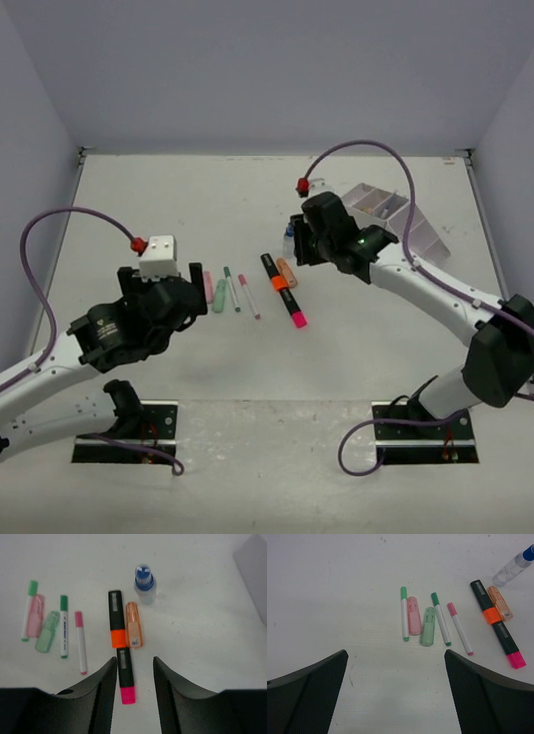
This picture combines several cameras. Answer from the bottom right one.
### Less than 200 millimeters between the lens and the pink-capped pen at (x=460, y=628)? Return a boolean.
false

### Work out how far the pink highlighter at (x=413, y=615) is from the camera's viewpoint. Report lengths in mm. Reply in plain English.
Maybe 349 millimeters.

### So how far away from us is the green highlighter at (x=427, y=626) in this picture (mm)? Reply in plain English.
Looks like 345 millimeters.

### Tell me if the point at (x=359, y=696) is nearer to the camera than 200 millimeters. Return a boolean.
false

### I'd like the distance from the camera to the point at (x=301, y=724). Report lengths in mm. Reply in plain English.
Around 83 millimeters.

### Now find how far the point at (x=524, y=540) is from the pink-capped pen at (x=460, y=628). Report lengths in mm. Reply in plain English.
292 millimeters

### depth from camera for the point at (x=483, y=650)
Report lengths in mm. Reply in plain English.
Depth: 349 millimeters.

